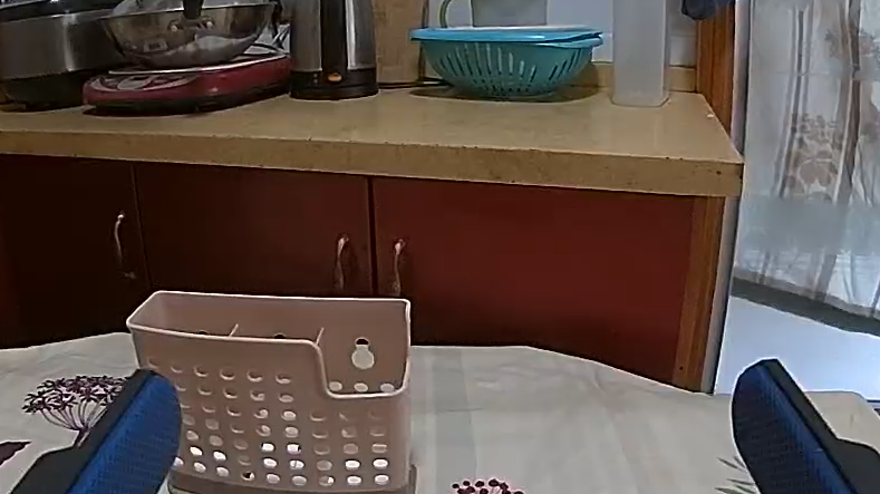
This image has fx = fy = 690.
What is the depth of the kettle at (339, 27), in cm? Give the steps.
True size ≈ 13.6 cm
Endpoints: (291, 27), (374, 27)
Size in the image = 374 - 291 = 83 px
Distance = focal length * true size / size in the image = 690 * 13.6 / 83 = 113.1 cm
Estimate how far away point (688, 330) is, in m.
0.746
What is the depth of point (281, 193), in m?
0.818
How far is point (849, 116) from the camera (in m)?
1.274
